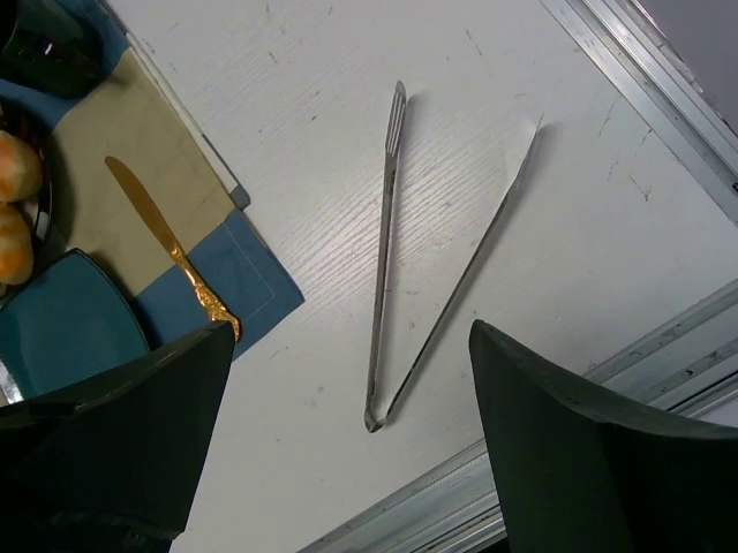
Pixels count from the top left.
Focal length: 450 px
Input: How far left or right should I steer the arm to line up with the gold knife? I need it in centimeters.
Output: Probably 21.0cm left.
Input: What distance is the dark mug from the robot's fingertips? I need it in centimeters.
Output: That's about 42.2cm.
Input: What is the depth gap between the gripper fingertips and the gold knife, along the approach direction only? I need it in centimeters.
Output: About 24.5cm, forward only.
